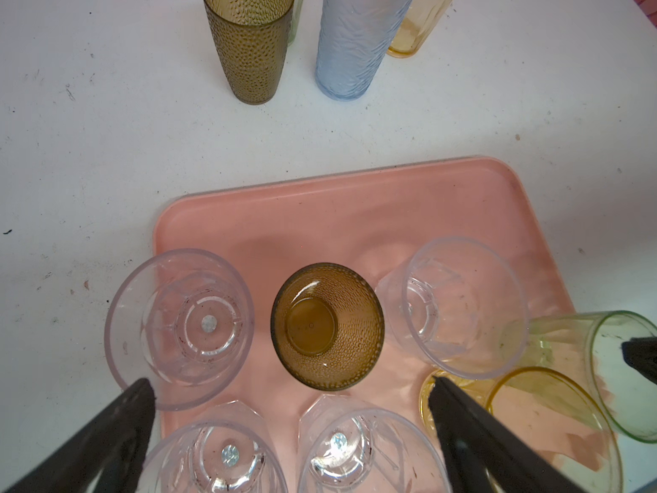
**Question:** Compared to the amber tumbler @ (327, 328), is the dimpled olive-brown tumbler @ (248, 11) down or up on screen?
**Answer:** up

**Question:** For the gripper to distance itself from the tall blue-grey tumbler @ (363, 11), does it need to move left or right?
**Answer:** left

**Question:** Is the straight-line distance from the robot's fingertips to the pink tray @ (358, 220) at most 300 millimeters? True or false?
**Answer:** true

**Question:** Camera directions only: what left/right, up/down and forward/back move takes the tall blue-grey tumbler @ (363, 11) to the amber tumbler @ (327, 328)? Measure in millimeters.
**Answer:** left: 27 millimeters; down: 249 millimeters; forward: 21 millimeters

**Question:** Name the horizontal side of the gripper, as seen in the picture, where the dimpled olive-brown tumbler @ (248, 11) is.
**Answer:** left

